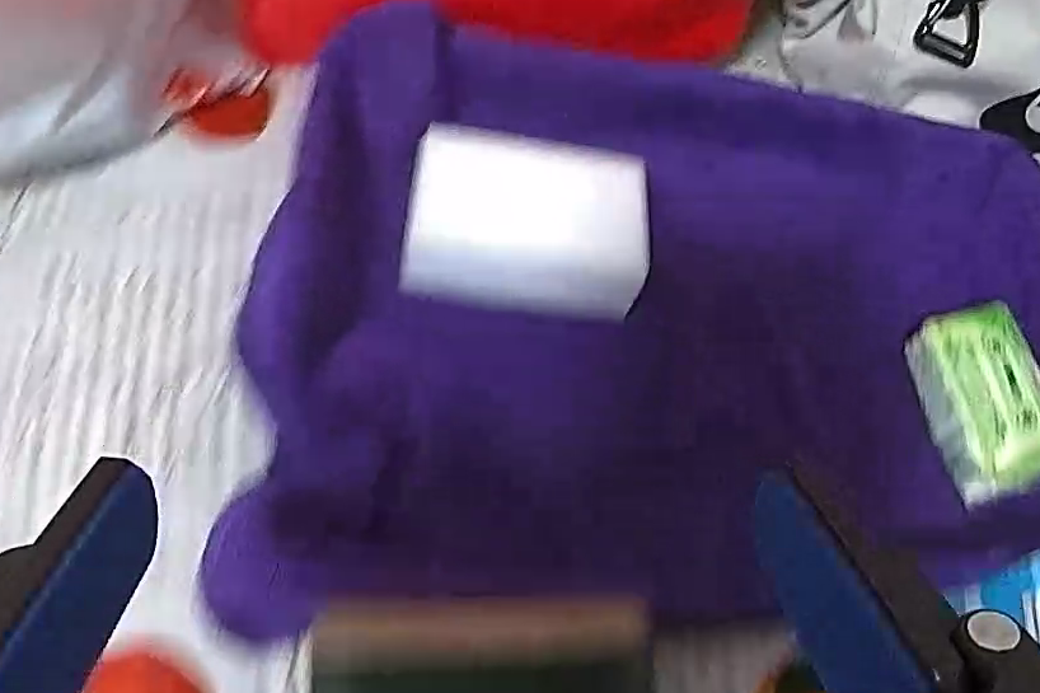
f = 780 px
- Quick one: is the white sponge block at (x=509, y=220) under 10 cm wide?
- yes
